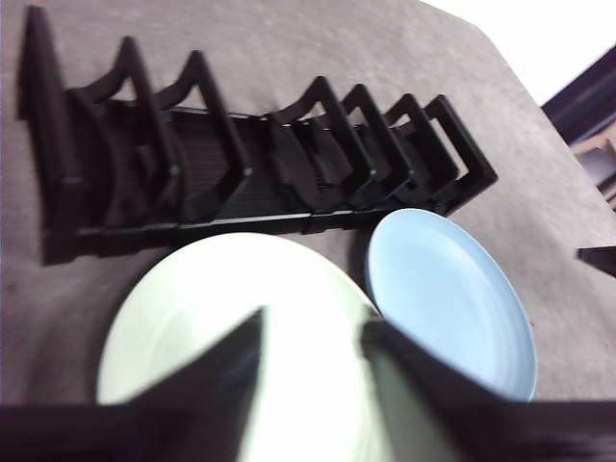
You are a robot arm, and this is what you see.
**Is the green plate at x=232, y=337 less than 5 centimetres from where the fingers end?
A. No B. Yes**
B. Yes

